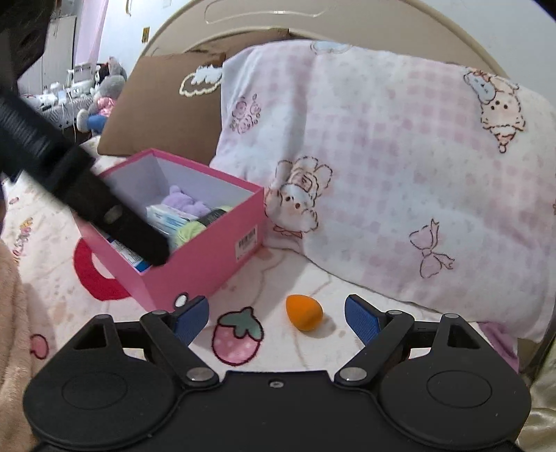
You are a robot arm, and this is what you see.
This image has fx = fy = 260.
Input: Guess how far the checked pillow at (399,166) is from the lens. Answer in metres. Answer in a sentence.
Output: The distance between the lens and the checked pillow at (399,166) is 0.318 m.
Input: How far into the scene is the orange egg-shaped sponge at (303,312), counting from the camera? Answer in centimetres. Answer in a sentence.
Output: Relative to the camera, the orange egg-shaped sponge at (303,312) sits at a depth of 28.8 cm.
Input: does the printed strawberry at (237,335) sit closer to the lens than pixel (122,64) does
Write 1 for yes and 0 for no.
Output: 1
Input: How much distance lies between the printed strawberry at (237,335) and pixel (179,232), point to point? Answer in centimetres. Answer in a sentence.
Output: Taking depth into account, the printed strawberry at (237,335) and pixel (179,232) are 15.5 cm apart.
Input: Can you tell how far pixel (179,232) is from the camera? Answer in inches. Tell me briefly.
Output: The distance from the camera to pixel (179,232) is 13.0 in.
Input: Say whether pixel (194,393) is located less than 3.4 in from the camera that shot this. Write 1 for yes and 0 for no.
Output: 1
